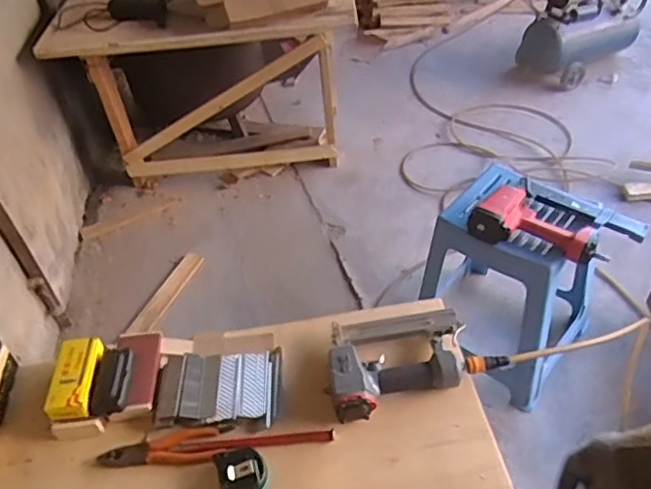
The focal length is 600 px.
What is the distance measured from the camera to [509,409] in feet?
4.909

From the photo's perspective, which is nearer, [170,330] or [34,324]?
[34,324]

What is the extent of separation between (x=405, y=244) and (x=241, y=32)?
0.783 m

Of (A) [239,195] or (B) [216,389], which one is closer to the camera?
(B) [216,389]

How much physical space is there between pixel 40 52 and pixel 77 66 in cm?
26.1

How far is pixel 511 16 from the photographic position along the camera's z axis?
247.1 centimetres

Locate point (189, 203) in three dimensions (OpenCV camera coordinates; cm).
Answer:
(-44.4, -13.5, 197.9)

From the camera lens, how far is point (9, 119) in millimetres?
1642

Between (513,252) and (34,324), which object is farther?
(34,324)

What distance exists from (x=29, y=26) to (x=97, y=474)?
4.901ft

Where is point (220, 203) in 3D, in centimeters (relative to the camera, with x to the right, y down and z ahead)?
(-35.3, -13.9, 204.0)

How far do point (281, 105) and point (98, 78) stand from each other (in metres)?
0.681

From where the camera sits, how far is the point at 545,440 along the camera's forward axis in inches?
56.05

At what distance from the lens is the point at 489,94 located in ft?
7.333

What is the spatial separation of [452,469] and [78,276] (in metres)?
1.427

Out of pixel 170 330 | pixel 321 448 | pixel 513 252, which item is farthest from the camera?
pixel 170 330

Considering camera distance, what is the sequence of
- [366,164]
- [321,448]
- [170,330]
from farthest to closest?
[366,164]
[170,330]
[321,448]

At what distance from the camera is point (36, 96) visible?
1.839 metres

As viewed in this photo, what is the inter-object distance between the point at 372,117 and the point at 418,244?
1.806 ft

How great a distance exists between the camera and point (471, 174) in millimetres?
2052

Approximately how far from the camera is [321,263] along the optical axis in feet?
5.798

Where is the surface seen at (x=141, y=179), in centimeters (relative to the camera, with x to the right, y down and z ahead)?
(-64.1, -22.5, 210.6)

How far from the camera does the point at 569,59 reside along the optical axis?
2201 mm
